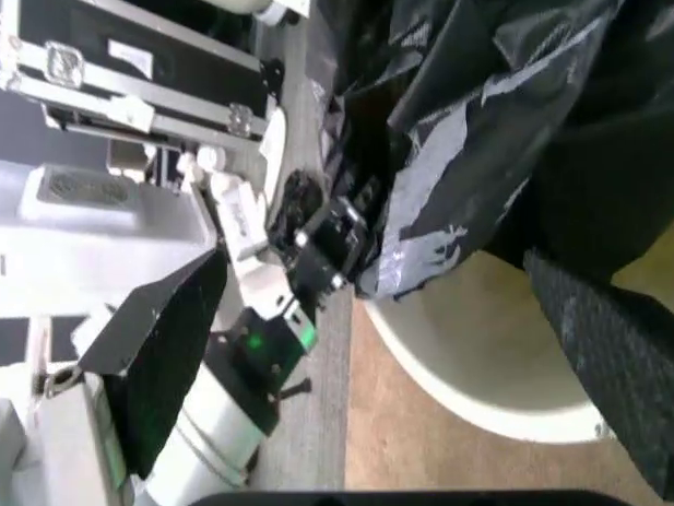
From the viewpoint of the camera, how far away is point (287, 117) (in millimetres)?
1179

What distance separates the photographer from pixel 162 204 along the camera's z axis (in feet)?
5.60

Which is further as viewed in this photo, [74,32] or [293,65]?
[293,65]

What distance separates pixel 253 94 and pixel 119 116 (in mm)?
408

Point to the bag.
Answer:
(482, 120)

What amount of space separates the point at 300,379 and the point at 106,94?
815 millimetres

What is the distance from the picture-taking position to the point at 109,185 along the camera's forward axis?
1.58 m

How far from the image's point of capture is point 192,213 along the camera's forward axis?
1774 mm

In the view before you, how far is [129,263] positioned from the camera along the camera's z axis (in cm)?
145.9

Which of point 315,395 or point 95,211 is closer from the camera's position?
point 315,395

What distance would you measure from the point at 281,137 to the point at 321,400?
65.7 centimetres

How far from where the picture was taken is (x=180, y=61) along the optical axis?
1.05 m

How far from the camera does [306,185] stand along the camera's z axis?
1019 mm

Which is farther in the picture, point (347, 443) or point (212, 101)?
point (212, 101)

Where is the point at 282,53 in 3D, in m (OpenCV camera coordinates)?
(-0.190, -0.522, 1.226)

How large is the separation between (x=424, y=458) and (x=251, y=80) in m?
1.00

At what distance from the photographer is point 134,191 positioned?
1.63m

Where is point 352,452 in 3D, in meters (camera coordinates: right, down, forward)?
(0.037, 0.366, 0.863)
